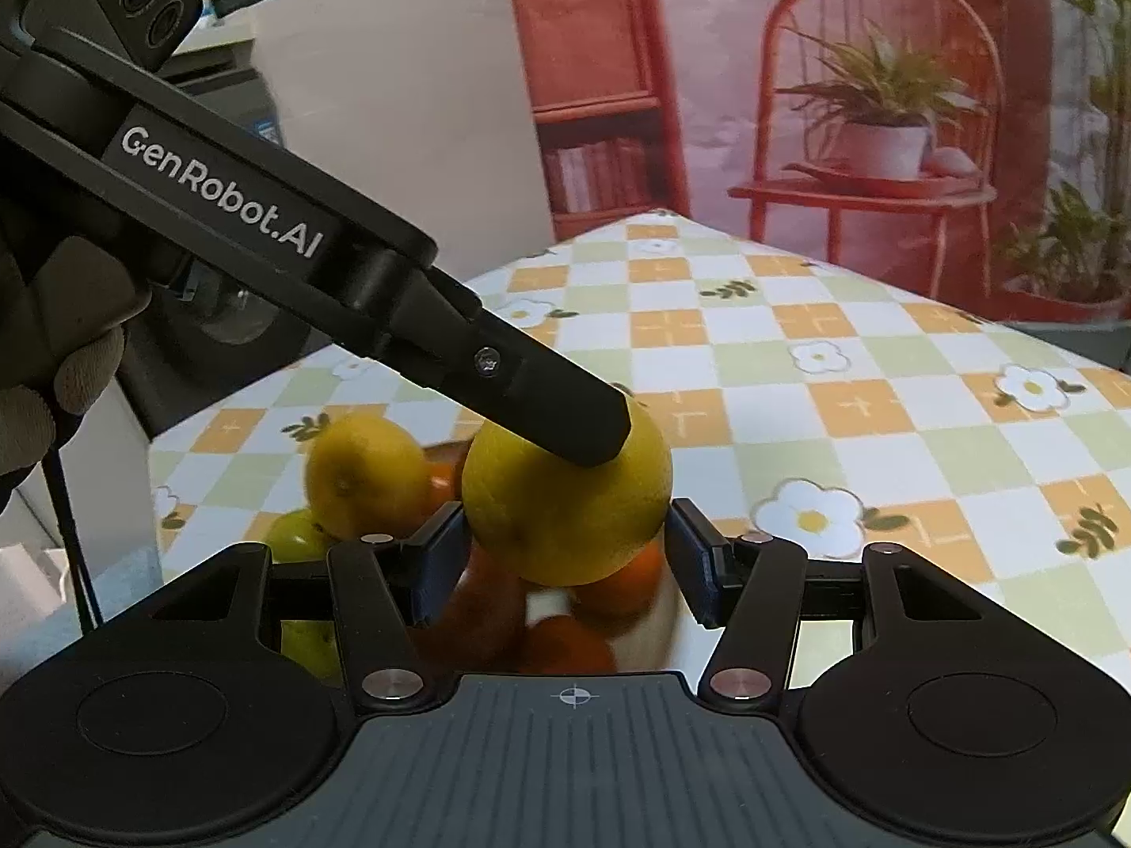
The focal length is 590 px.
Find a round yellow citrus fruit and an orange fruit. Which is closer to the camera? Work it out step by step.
Round yellow citrus fruit: at (561, 524), depth ≈ 12.0 cm
Orange fruit: at (557, 645), depth ≈ 18.4 cm
Depths: 12.0 < 18.4
Closer: round yellow citrus fruit
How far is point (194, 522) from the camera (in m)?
0.31
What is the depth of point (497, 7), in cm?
96.9
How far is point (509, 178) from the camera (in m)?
1.16
